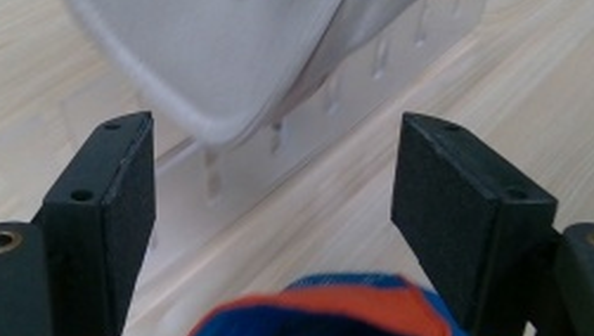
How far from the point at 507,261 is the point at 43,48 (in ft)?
1.157

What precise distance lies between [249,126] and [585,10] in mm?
304

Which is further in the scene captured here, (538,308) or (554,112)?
(554,112)

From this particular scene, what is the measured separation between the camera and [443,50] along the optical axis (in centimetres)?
34.2

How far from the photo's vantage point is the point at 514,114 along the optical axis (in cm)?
30.8

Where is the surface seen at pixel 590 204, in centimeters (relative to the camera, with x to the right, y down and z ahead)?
(14.3, 1.8, 26.8)

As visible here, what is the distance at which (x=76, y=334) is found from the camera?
3.16 inches

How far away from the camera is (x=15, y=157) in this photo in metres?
0.212

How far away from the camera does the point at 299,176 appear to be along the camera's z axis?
27.6 cm

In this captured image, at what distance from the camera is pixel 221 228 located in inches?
9.87

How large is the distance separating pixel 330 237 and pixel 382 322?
0.080 m

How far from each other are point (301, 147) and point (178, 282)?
90 mm

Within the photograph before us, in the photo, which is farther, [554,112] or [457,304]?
[554,112]

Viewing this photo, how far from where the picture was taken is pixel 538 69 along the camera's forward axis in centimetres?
33.3

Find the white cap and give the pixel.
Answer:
[216,24]

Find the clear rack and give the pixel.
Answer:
[358, 84]

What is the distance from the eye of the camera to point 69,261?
7.6 centimetres

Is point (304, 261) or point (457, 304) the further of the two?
point (304, 261)

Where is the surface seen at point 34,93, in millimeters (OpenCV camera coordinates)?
(-171, -48, 317)
